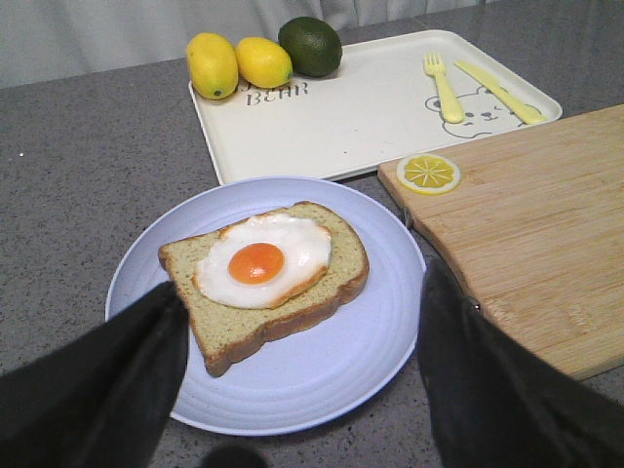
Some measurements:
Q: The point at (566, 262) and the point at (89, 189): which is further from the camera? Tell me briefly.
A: That's the point at (89, 189).
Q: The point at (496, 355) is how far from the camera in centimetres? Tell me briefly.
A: The camera is 8.1cm from the point at (496, 355).
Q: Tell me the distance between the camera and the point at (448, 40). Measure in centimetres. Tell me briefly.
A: I'd say 67.6cm.
